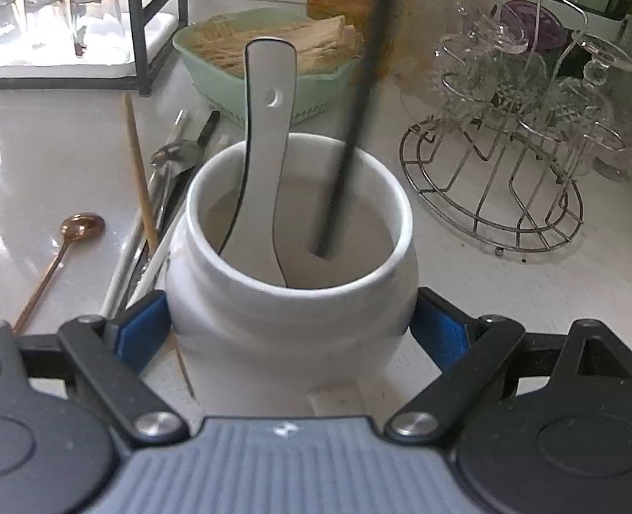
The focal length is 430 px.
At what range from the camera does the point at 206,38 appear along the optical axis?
1.105ft

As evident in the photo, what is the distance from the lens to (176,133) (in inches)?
12.94

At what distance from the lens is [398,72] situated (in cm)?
42.6

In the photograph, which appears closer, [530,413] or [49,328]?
[530,413]

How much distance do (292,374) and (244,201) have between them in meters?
0.051

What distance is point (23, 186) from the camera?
0.907ft

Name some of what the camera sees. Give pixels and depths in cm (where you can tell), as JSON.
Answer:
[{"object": "white ladle-shaped spoon", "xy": [267, 135], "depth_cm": 12.0}, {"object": "copper spoon", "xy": [81, 226], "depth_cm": 25.6}, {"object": "white ceramic jar", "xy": [290, 277]}, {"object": "green basket", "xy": [226, 90], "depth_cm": 30.5}, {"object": "wooden chopstick", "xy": [146, 194], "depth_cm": 27.1}]

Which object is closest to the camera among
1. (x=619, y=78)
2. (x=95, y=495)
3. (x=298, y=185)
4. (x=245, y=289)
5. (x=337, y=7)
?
(x=95, y=495)

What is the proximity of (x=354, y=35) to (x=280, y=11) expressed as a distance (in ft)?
0.370

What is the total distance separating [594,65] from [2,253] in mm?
461

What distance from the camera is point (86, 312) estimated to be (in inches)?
8.86

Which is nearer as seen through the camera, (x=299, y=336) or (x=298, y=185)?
(x=299, y=336)

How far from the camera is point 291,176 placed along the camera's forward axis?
0.442 ft

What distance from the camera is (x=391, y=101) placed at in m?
0.402

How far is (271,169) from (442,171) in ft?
0.820

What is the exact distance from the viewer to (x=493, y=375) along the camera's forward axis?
7.3 centimetres

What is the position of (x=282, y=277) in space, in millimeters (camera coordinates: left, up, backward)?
(10, -7, -136)

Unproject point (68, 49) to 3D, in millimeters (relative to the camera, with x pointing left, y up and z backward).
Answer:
(267, 215, -373)
